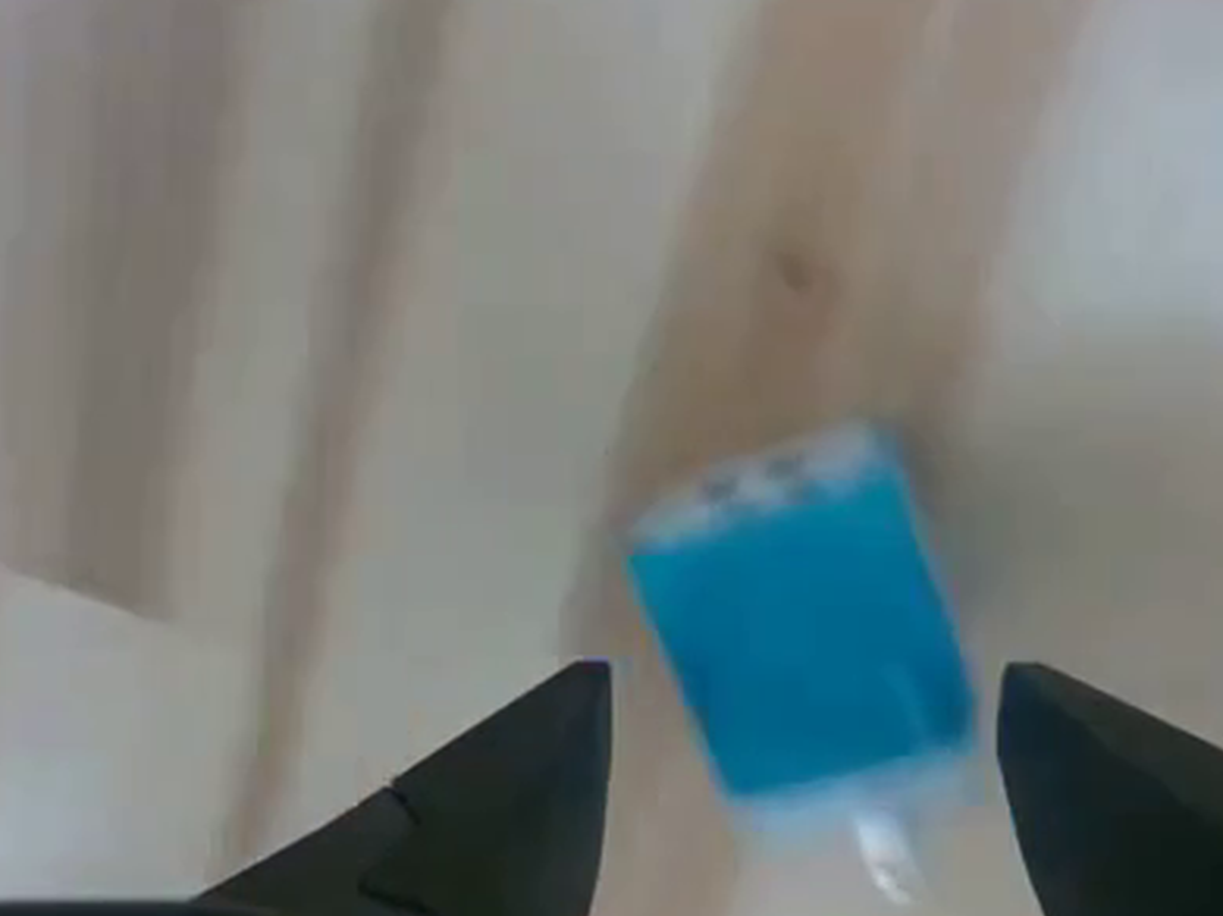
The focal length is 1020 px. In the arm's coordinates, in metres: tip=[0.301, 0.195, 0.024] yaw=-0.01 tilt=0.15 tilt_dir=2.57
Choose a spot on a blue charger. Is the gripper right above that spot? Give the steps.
Blue charger: pixel (804, 616)
Where the gripper would land: (811, 682)
Error right in the picture: about -0.001 m
Error up in the picture: about 0.008 m
Picture right, in the arm's axes = (cos(yaw), sin(yaw)) = (cos(-0.01), sin(-0.01)) = (1.000, -0.010)
Picture up, in the arm's axes = (-sin(yaw), cos(yaw)) = (0.010, 1.000)
Move = error right * picture right + error up * picture up = -0.001 * (1.000, -0.010) + 0.008 * (0.010, 1.000) = (-0.001, 0.008) m
New position = tip + move = (0.301, 0.195) + (-0.001, 0.008) = (0.300, 0.203) m
Length of the move = sqrt((-0.001)^2 + 0.008^2) = 0.008 m
Lined up (within 0.02 m)? 0.008 < 0.02, so yes
